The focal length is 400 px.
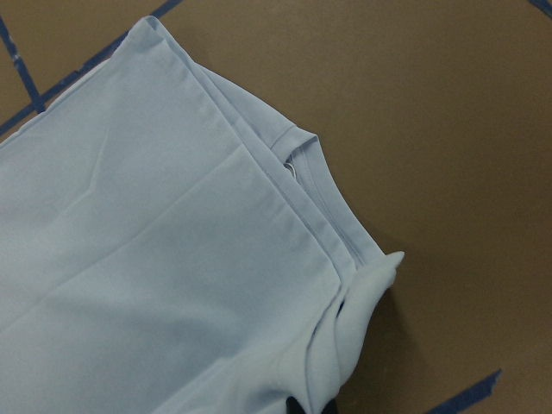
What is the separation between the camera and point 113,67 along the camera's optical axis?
1.203 ft

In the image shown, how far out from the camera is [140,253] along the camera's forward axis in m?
0.333

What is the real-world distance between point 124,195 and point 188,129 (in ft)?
0.259

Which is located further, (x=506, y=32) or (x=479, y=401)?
(x=506, y=32)

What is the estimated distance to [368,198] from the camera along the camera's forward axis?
0.302m

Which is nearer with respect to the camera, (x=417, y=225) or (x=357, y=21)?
(x=417, y=225)

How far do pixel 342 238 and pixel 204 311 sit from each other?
12.2 centimetres

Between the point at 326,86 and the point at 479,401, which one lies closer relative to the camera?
the point at 479,401

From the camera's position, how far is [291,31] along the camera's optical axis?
0.337m

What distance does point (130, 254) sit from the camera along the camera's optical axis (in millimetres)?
334

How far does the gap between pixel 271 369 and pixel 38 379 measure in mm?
211

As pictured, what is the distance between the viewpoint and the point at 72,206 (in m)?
0.353

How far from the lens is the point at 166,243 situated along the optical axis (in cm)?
32.9

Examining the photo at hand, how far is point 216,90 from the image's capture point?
0.341 metres

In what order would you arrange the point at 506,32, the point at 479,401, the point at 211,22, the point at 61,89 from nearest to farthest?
1. the point at 479,401
2. the point at 506,32
3. the point at 211,22
4. the point at 61,89

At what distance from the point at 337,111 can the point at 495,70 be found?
0.391ft

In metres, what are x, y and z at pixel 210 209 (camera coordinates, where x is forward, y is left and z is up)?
(0.325, 0.055, -0.003)

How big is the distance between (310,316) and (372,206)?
0.306 feet

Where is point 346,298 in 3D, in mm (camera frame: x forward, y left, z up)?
(271, -47, -63)

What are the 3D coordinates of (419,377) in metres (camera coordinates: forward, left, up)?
(0.274, -0.098, -0.118)

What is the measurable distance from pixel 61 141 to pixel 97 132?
3.7 cm

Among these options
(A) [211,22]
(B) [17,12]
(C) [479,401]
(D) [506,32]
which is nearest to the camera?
(C) [479,401]

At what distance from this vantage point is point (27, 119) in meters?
0.384
